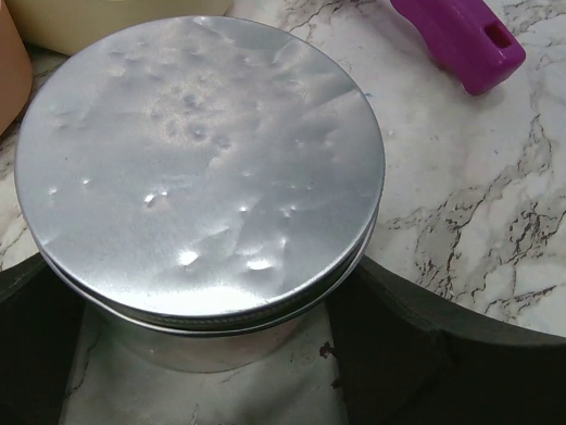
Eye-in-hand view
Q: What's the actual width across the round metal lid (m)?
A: 0.075 m
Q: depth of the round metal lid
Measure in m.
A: 0.090 m
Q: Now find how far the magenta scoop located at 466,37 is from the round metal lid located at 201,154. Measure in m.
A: 0.162 m
